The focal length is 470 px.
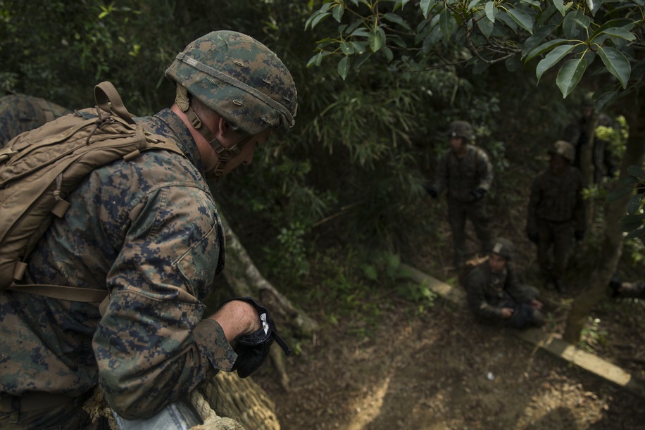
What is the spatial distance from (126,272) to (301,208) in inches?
145

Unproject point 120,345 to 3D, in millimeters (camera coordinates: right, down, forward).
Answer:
(-501, 324, 1162)

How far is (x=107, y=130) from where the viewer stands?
139 cm

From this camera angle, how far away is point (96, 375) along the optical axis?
155cm

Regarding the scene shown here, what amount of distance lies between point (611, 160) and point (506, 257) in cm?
331

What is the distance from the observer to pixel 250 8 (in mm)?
4561

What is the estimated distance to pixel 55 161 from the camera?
132 cm

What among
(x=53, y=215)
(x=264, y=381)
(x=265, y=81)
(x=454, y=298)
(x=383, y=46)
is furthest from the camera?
(x=454, y=298)

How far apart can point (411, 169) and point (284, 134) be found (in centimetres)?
173

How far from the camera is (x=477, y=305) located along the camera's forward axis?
15.0 ft

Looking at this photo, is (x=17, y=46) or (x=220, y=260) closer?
(x=220, y=260)

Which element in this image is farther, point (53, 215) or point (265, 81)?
point (265, 81)

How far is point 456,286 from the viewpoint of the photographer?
5.41 metres

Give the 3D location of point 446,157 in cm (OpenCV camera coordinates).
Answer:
(143, -67, 549)

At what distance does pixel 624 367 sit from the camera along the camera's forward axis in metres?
4.27

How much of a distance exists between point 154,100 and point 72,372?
3.37 m

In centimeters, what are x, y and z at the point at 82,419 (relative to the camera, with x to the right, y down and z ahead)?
(-83, 71, 163)

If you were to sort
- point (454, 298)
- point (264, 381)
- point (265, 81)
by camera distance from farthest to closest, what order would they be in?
point (454, 298) → point (264, 381) → point (265, 81)

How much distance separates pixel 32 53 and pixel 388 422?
4.76 metres

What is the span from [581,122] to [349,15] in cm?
379

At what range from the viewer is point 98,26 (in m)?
3.93

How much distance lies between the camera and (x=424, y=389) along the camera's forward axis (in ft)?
13.6

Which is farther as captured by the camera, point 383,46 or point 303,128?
point 303,128
